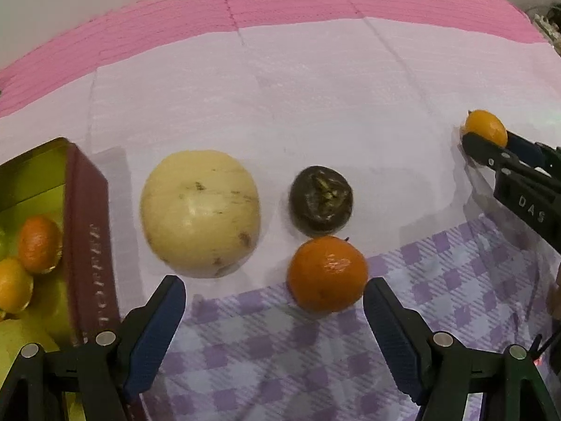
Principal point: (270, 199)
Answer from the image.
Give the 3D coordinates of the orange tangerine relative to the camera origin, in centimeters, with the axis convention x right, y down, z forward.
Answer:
(2.5, 3.1, 12.3)
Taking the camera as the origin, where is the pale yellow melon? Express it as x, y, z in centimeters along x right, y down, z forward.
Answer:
(-3.1, 0.5, 12.3)
